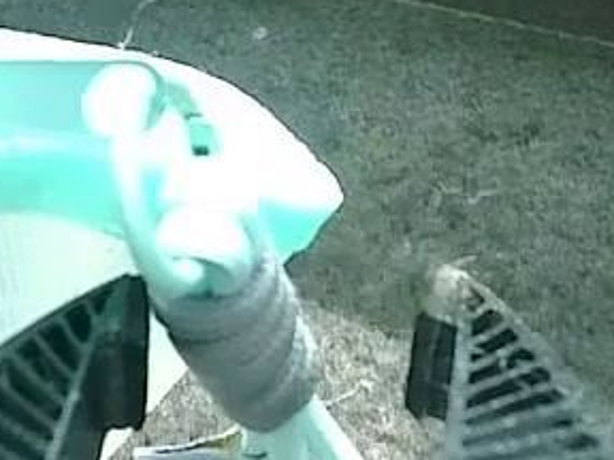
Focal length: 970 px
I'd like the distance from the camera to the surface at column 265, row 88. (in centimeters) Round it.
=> about 29 cm
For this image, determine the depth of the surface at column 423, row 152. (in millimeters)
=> about 271 mm
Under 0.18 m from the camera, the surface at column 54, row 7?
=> no
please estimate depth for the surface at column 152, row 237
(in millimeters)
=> about 118 mm
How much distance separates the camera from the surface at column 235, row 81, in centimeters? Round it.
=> about 29 cm
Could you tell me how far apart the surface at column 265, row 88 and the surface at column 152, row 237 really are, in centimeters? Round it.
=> about 18 cm
